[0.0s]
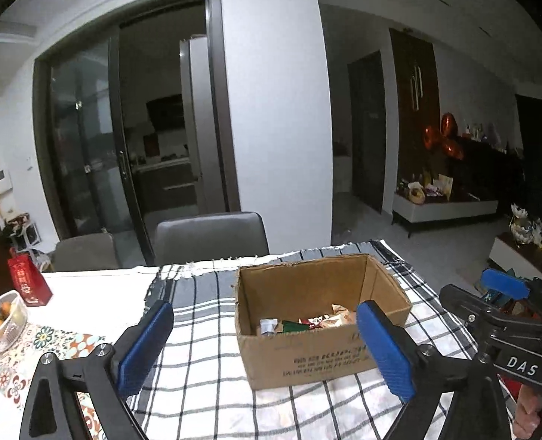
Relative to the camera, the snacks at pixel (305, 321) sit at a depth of 41cm.
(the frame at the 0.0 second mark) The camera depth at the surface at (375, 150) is 270cm.
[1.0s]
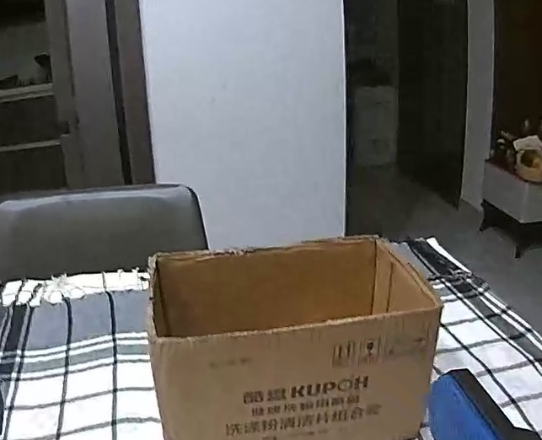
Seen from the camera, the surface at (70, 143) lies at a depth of 172cm.
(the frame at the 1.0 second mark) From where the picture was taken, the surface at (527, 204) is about 229cm away.
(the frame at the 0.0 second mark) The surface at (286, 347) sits 24cm from the camera.
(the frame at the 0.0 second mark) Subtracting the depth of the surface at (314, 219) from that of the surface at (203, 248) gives -82cm.
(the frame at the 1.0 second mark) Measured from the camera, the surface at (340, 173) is 165cm away.
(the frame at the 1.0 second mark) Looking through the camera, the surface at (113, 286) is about 75cm away.
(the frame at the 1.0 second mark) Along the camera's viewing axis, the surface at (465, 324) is 63cm out.
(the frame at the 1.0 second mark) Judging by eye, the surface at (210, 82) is 146cm from the camera.
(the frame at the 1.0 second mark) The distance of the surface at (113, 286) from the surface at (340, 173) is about 104cm.
